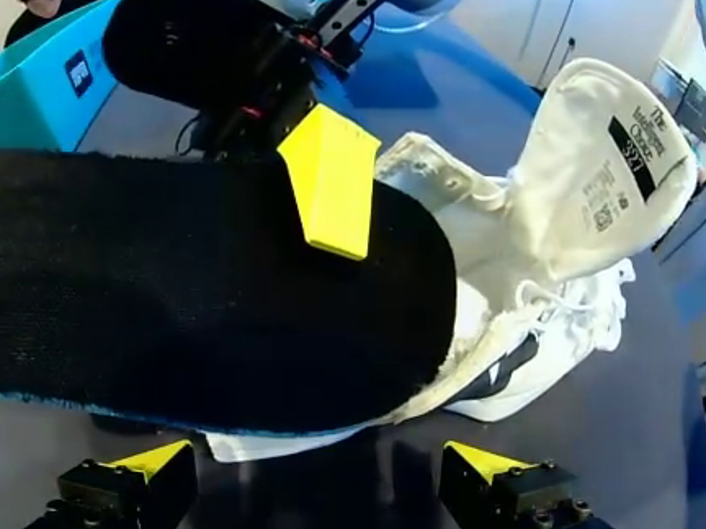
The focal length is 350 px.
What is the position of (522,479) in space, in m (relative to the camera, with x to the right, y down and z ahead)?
(0.046, 0.053, 0.069)

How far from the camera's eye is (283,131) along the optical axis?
101 millimetres

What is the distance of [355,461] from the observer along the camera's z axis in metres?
0.162

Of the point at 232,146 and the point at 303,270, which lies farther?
the point at 232,146

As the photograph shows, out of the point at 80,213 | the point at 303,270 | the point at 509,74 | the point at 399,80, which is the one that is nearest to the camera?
the point at 80,213

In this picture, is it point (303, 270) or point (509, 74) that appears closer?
point (303, 270)

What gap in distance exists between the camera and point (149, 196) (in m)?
0.063

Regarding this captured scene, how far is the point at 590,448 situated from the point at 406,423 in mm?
143

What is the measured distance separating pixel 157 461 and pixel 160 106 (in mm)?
397

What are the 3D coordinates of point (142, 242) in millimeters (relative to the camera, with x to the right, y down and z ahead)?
(-40, -6, 59)

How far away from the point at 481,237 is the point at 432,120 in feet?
0.786

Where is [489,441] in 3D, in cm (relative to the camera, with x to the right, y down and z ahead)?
(8.4, 10.1, 17.3)

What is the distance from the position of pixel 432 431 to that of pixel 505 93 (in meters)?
0.469

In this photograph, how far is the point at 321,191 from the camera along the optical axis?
0.086m

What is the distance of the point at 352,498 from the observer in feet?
0.492

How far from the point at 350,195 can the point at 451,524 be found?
0.580 ft

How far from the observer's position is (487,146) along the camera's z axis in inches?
13.18

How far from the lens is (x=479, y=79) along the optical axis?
0.444m

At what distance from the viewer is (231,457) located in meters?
0.146

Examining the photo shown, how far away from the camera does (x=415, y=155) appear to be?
116mm

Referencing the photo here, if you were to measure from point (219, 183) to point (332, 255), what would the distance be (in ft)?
0.111

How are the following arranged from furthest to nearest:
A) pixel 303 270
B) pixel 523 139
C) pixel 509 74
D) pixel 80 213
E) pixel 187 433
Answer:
pixel 509 74, pixel 523 139, pixel 187 433, pixel 303 270, pixel 80 213

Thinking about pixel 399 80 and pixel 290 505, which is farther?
pixel 399 80
